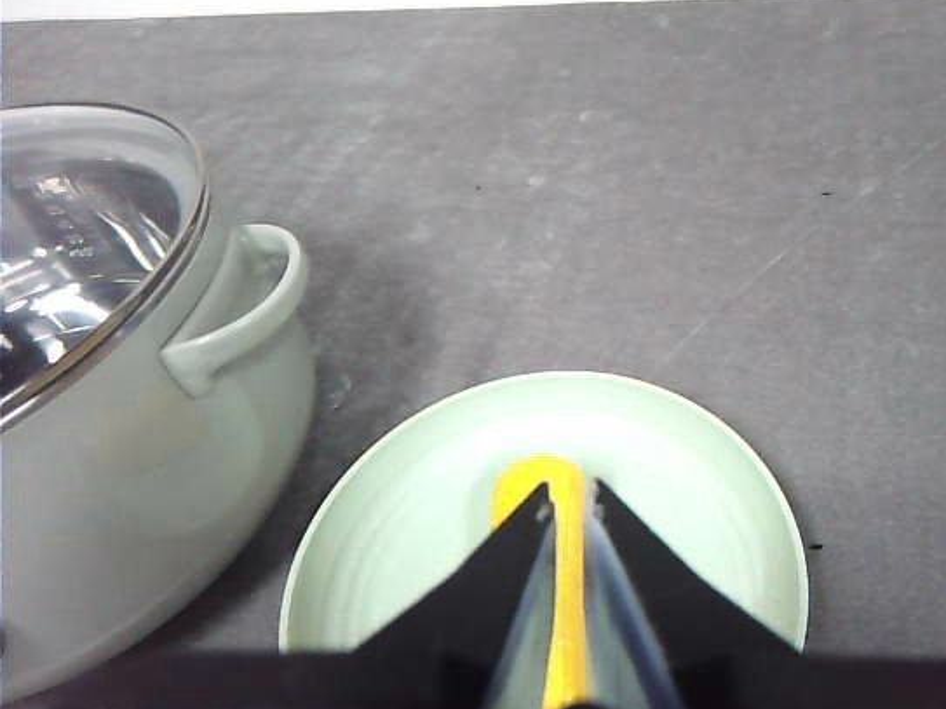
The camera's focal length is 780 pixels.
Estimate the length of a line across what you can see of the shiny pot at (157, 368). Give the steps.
Real size ≈ 21.8 cm
Opposite edges: (156, 119), (156, 624)
Size in the image = 624 - 119 = 505 px
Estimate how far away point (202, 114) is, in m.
0.674
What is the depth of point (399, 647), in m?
0.078
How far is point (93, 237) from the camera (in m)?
0.397
